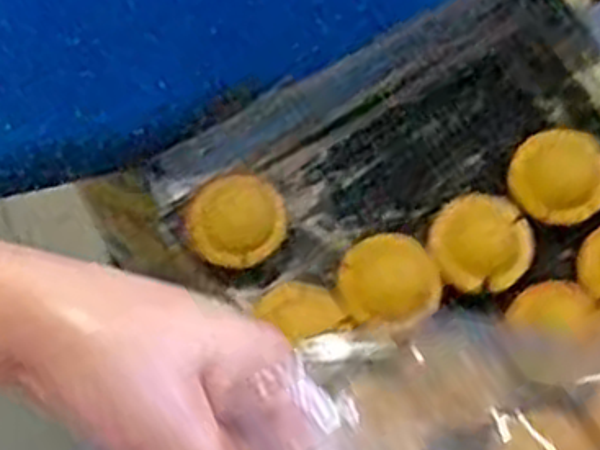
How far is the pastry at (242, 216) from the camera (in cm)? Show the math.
Edge pixels: (182, 222), (289, 222)
Actual span ≈ 6.9 cm
Span in the image = 289 - 182 = 107 px
Focal length ≈ 1140 px
Distance from the camera = focal length · actual span / span in the image = 1140 · 6.9 / 107 = 73.5 cm
